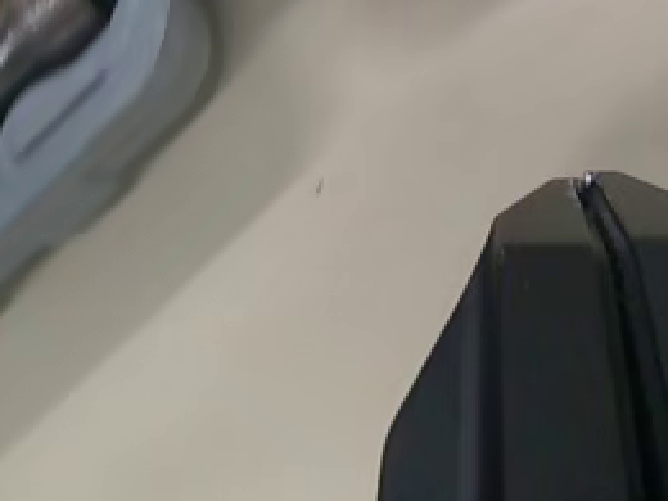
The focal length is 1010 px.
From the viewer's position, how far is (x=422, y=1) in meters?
0.14

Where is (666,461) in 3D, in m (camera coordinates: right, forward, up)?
(0.019, 0.059, -0.012)

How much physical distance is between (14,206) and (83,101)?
0.02 meters

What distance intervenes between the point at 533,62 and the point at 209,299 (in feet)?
0.18

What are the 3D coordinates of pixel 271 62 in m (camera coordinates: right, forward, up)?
(-0.009, 0.142, 0.026)

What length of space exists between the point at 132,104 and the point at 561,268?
0.07 meters

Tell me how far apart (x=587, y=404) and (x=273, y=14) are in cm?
9.3

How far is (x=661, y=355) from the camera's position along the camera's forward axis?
64 millimetres

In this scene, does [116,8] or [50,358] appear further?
[50,358]

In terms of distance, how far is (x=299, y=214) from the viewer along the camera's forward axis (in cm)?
14.2

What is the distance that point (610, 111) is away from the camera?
0.417 feet

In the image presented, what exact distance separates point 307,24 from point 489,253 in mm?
74

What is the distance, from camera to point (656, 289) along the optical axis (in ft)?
0.22

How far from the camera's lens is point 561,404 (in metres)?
0.06

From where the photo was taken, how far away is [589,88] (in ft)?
0.42

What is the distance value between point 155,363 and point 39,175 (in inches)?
1.24

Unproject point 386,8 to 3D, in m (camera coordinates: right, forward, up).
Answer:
(0.007, 0.137, 0.033)

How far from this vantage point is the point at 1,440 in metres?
0.16

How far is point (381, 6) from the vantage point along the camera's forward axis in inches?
5.38
